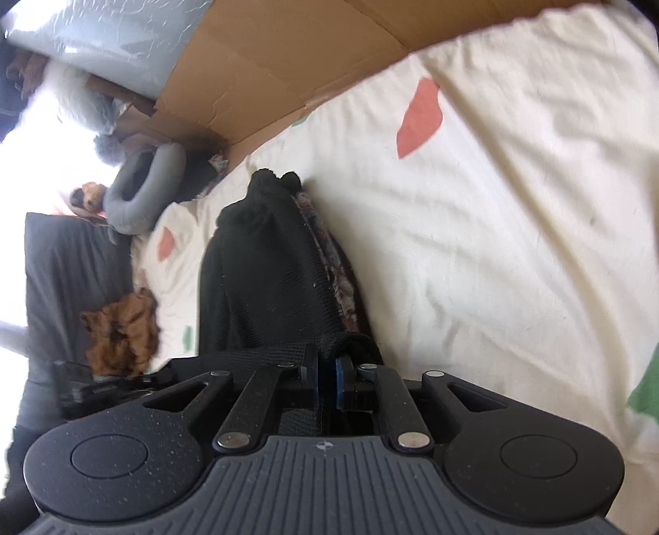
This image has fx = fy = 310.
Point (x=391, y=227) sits 0.214 m from the camera.
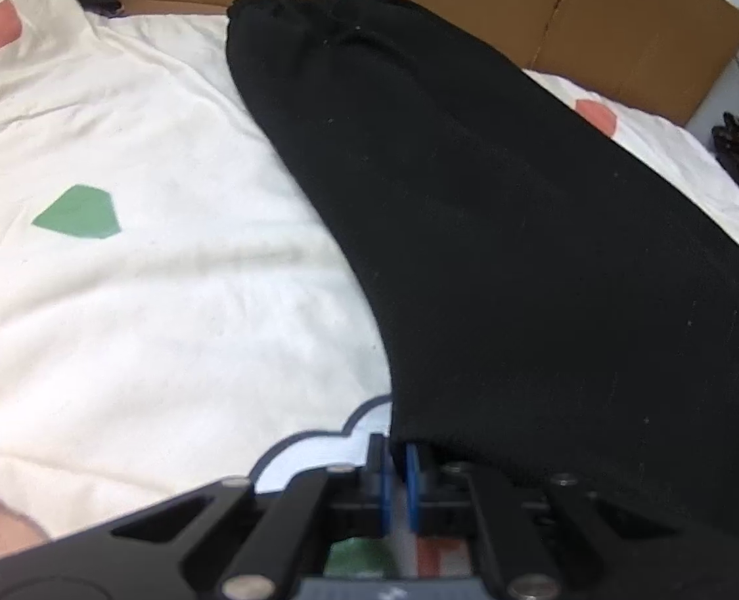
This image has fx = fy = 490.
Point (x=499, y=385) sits 0.182 m from the camera.
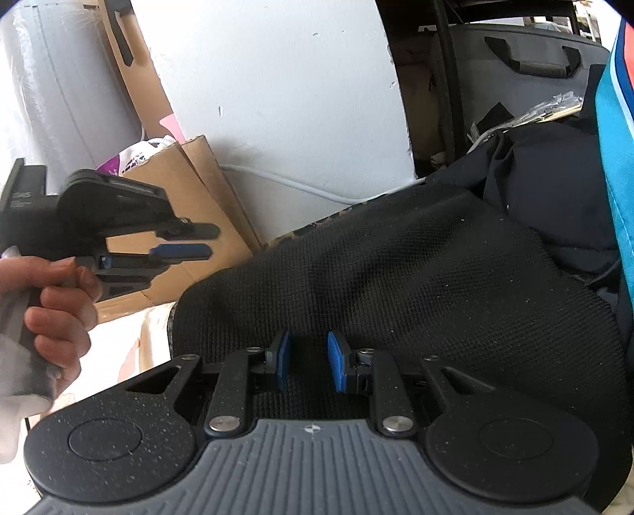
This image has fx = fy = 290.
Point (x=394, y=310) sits 0.167 m from the camera.
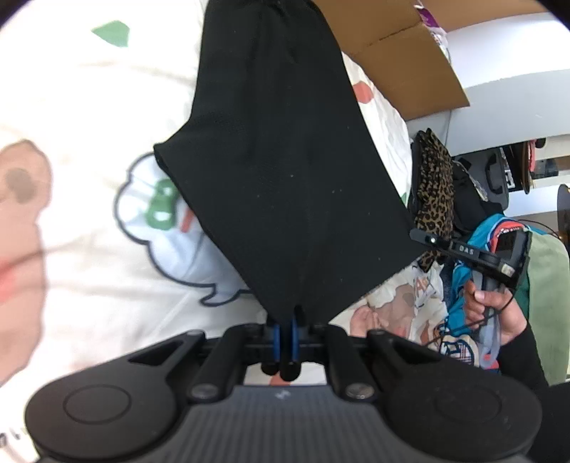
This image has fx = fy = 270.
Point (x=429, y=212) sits 0.505 m from the camera.
